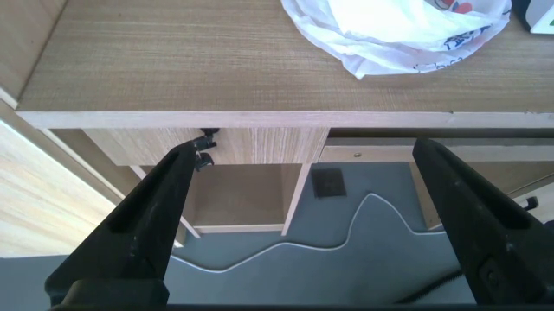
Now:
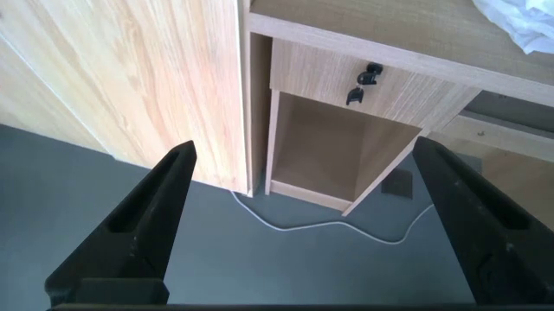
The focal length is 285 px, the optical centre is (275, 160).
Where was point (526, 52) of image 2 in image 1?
[359, 77]
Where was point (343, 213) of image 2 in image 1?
[282, 233]
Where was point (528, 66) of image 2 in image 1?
[365, 92]
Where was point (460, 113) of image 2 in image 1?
[326, 144]
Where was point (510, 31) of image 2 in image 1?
[338, 57]
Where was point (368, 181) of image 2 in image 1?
[287, 205]
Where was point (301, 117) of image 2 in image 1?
hidden
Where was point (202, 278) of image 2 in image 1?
out of view
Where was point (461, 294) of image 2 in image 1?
[412, 277]
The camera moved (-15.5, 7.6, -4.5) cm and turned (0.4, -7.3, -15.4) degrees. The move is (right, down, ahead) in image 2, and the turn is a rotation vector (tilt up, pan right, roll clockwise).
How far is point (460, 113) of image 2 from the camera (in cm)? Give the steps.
Match in image 1: (326, 144)
Lens distortion: small
Corrected for the turn = (326, 144) rotated by (-0.4, 7.3, 15.4) degrees = (366, 165)
Parallax in x = 366 − 460 = -94 px
Pixels from centre = 366 − 275 = 91 px
Depth = (focal length × move right − pixels from centre × move ahead) / parallax = (285 × (-15.5) − 91 × (-4.5)) / (-94) = (-4417.5 − (-409.5)) / (-94) = -4008 / (-94) = 42.6 cm
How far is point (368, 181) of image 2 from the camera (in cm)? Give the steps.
Match in image 1: (287, 205)
Lens distortion: small
Corrected for the turn = (287, 205) rotated by (-0.4, 7.3, 15.4) degrees = (310, 214)
Parallax in x = 310 − 368 = -58 px
Pixels from centre = 310 − 275 = 35 px
Depth = (focal length × move right − pixels from centre × move ahead) / parallax = (285 × (-15.5) − 35 × (-4.5)) / (-58) = (-4417.5 − (-157.5)) / (-58) = -4260 / (-58) = 73.4 cm
